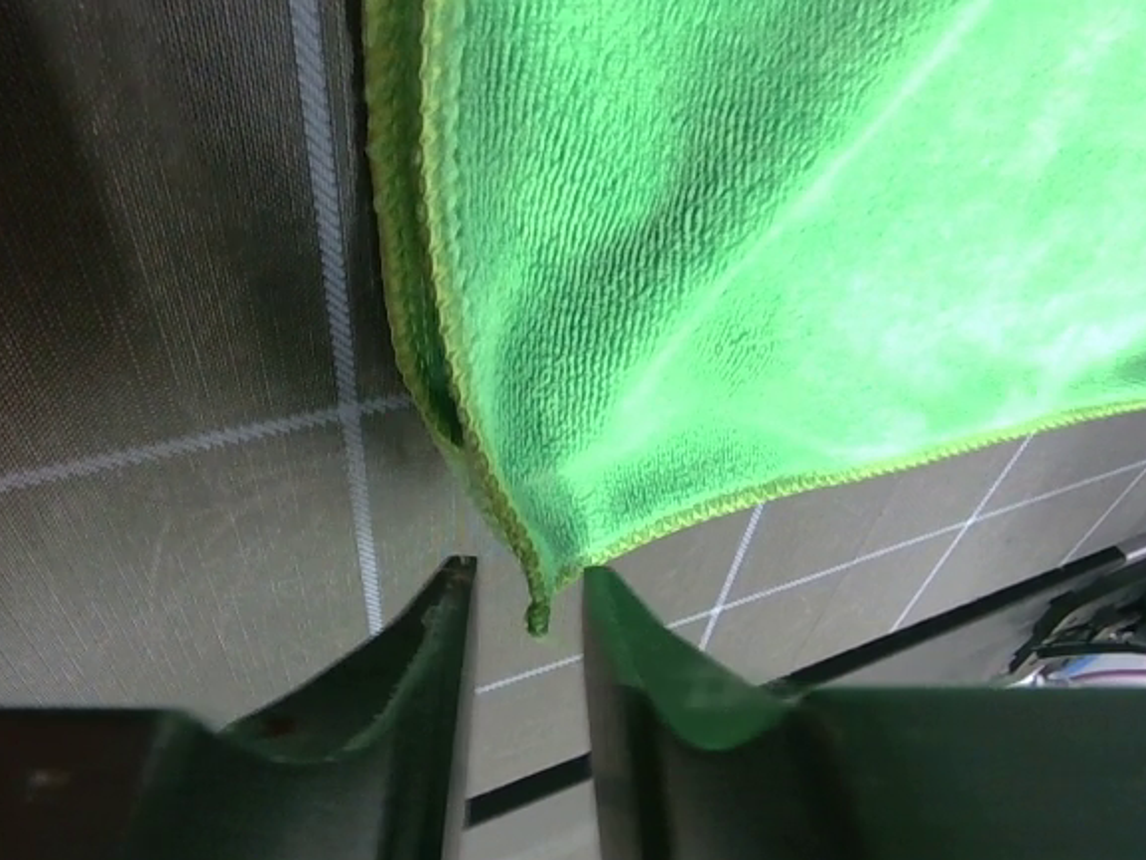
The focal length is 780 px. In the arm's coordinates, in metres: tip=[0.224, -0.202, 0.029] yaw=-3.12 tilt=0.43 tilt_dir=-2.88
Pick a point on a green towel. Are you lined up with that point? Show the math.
Green towel: pixel (723, 257)
Going straight down, the gripper lands at: (528, 576)
Offset right in the picture ≈ 0.039 m
Offset up in the picture ≈ 0.054 m
Picture right, in the arm's axes = (cos(yaw), sin(yaw)) = (cos(-3.12), sin(-3.12)) = (-1.000, -0.022)
Picture up, in the arm's axes = (-sin(yaw), cos(yaw)) = (0.022, -1.000)
Move = offset right × picture right + offset up × picture up = 0.039 × (-1.000, -0.022) + 0.054 × (0.022, -1.000) = (-0.038, -0.055) m
Goal = tip + move = (0.224, -0.202) + (-0.038, -0.055) = (0.186, -0.257) m
Length of the move = √((-0.038)² + (-0.055)²) = 0.067 m
Lined up (within 0.02 m)? 0.067 ≥ 0.02, so no
